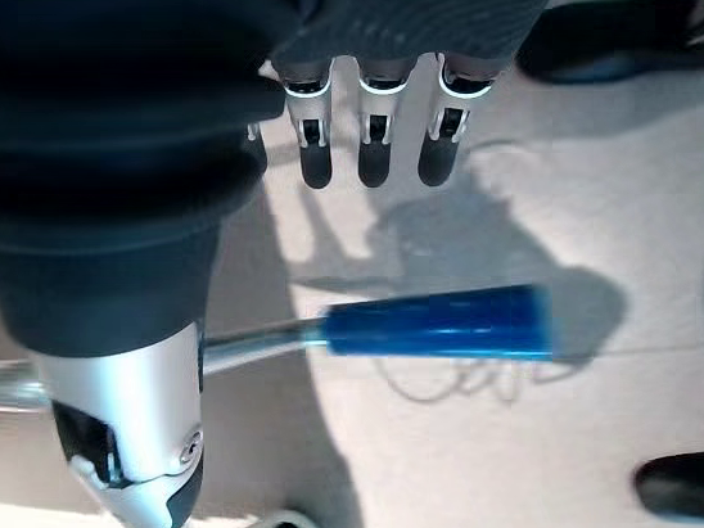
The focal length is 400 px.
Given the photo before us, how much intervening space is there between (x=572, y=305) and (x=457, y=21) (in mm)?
460

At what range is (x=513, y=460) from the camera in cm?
50.8

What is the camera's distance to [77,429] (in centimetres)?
11.4

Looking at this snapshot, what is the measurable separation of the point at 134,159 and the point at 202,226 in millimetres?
15

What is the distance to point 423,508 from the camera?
0.544 meters

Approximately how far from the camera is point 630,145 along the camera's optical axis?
444 mm

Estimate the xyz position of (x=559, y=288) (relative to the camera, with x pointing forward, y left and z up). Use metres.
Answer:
(0.473, -0.232, -0.028)

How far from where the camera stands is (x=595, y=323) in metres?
0.469

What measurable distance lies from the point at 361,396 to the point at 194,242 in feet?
1.590

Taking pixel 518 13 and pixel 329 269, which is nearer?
pixel 518 13

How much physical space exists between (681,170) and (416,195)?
0.263 metres

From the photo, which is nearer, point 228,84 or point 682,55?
point 228,84

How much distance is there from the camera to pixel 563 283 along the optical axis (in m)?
0.471

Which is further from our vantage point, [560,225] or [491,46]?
[560,225]

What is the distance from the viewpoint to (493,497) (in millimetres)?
519

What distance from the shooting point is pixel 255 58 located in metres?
0.065

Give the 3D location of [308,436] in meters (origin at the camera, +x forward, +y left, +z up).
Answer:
(0.574, 0.062, -0.247)
